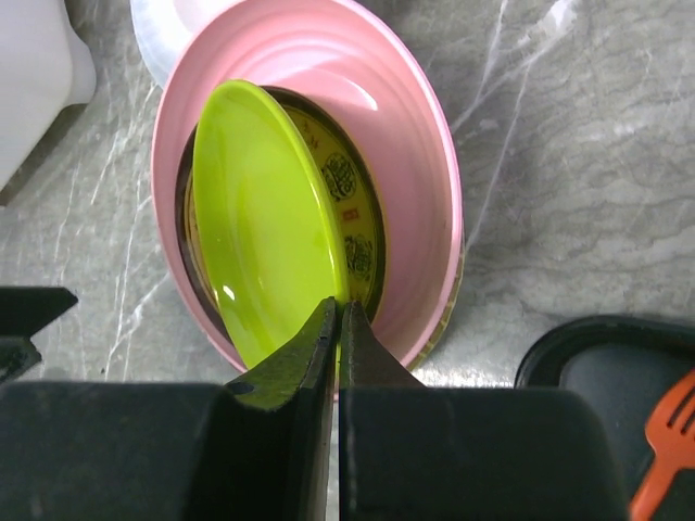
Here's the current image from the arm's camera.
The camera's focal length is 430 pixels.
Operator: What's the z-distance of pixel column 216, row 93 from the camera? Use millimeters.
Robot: 192 mm.
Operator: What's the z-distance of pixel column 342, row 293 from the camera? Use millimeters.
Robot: 141 mm.
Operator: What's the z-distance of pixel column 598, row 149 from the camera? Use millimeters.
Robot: 185 mm.
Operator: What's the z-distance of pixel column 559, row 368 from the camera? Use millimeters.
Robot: 190 mm.
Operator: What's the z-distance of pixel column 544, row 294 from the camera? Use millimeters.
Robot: 199 mm.
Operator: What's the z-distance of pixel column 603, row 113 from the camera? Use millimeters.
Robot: 184 mm.
